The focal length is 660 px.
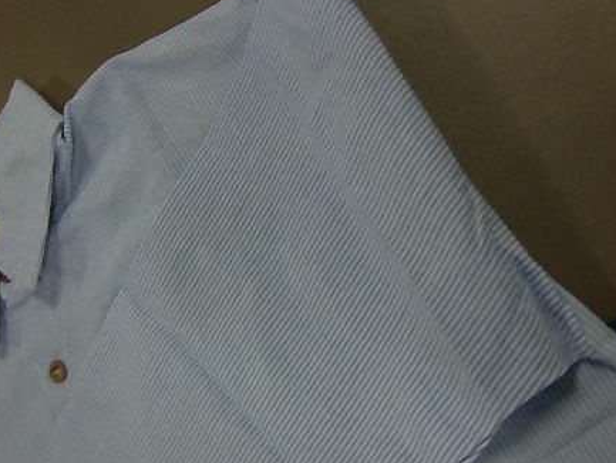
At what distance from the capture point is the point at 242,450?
31.9 centimetres

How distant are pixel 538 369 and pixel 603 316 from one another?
3.5 centimetres

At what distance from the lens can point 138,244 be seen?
14.19 inches

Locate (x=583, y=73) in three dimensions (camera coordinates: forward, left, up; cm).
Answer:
(25.9, -11.1, 6.3)

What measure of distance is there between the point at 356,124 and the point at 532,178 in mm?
77

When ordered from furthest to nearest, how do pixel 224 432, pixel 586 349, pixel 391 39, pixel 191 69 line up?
pixel 191 69 > pixel 224 432 > pixel 391 39 > pixel 586 349

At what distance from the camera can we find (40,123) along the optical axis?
381 mm

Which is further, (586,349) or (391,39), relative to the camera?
(391,39)

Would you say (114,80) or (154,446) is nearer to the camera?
(154,446)

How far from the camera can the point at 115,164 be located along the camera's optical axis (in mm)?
370

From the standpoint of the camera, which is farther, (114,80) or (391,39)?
(114,80)

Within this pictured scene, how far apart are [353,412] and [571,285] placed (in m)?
0.11

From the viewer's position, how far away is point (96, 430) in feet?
1.20

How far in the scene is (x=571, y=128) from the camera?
0.26 metres

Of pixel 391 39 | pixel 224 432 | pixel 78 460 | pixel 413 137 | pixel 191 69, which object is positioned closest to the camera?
pixel 413 137

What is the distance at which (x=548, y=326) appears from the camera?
0.25 metres

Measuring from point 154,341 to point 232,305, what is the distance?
53mm

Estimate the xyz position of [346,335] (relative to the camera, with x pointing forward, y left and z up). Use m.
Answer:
(0.296, -0.017, -0.047)

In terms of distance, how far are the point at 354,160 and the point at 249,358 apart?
0.11 meters

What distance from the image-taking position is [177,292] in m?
0.34

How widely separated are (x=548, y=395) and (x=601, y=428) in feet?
0.07

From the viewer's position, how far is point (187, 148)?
0.35 metres

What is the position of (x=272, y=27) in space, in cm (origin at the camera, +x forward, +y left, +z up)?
(31.0, 1.7, 9.6)
